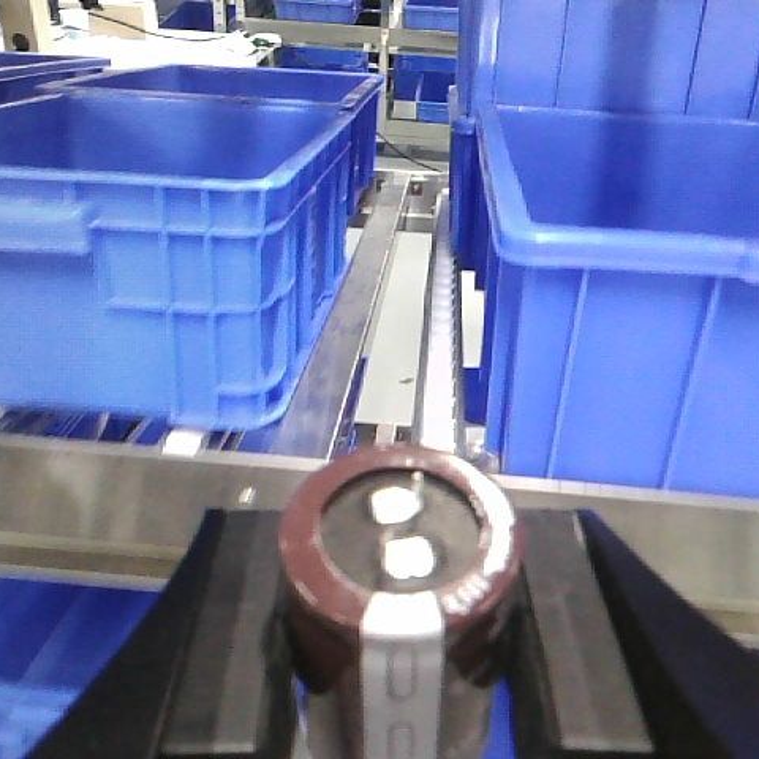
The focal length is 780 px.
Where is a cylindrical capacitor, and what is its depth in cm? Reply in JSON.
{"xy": [399, 546], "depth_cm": 9.2}
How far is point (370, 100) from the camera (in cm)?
96.3
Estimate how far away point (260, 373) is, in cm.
48.8
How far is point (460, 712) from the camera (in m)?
0.093
